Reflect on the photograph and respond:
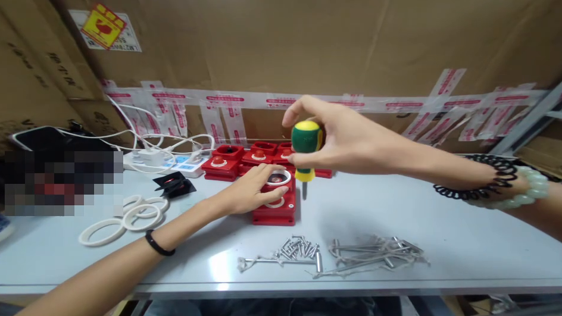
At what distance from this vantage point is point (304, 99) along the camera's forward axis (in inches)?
6.95

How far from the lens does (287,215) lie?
29.9 centimetres

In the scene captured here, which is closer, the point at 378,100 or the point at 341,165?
the point at 341,165

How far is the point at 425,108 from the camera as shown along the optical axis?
1.394ft

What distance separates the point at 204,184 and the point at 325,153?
1.109 ft

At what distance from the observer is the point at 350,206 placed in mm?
339

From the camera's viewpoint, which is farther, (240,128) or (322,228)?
(240,128)

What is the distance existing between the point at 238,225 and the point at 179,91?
388mm

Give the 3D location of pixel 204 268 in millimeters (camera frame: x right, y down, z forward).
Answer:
(-98, 188, 237)

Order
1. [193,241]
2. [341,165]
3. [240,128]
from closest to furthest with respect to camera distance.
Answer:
[341,165] < [193,241] < [240,128]

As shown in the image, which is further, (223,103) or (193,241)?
(223,103)

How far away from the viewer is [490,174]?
0.110 metres

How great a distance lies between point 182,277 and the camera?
22.8 cm

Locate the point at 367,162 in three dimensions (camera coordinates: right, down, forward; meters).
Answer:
(0.062, 0.004, 0.132)

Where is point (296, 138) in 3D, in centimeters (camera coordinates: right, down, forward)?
(1.5, -2.4, 17.7)

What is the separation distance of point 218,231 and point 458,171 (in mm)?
308

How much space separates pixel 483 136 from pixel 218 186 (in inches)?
27.40

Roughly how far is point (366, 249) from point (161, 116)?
560 millimetres

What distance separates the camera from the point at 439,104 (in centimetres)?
41.9

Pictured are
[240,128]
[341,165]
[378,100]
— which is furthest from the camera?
[240,128]

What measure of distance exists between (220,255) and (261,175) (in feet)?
0.518

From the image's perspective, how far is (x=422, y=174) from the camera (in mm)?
121

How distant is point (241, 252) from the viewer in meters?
0.256
